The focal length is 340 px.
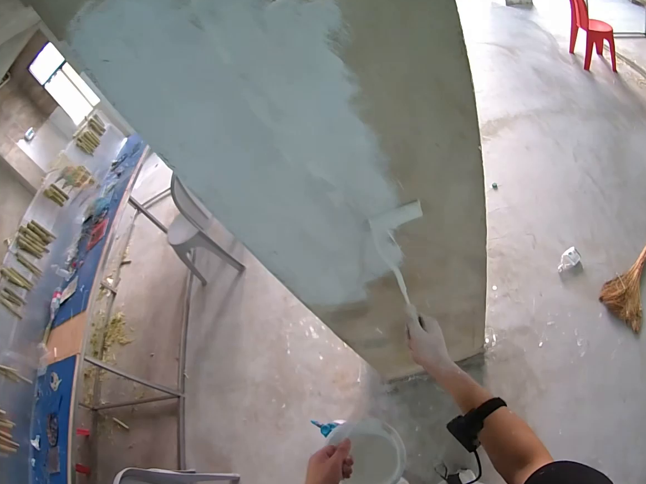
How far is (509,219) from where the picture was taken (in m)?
1.74

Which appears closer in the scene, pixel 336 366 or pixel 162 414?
pixel 336 366

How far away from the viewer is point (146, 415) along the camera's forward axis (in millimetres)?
1903

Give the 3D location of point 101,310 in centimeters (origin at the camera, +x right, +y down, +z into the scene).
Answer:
(-220.7, 61.8, 281.5)

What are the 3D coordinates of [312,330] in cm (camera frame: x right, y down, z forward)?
(-6.0, 49.5, 185.9)

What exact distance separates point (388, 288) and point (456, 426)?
42.5cm

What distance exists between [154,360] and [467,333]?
2059 millimetres

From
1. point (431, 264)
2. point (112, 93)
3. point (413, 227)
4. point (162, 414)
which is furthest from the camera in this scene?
point (162, 414)

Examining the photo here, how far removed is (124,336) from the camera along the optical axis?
2476 mm

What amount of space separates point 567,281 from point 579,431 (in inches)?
29.76

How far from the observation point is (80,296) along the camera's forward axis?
158.3cm

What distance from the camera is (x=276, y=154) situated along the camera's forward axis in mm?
519

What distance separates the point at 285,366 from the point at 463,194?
1451 mm

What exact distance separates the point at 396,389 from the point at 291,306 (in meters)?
0.82

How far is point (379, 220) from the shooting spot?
2.115 feet

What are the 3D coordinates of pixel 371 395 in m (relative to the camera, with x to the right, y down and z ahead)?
(0.229, 0.736, 1.514)

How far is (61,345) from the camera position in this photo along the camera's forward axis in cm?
136.6

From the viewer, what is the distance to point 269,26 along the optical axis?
363 millimetres

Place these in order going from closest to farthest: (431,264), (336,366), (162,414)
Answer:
(431,264), (336,366), (162,414)

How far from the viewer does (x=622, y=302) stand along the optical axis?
1.18m

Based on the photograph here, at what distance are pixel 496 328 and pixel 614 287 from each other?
2.285ft

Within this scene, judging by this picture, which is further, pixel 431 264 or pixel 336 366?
pixel 336 366

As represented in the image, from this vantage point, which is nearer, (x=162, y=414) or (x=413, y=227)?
(x=413, y=227)
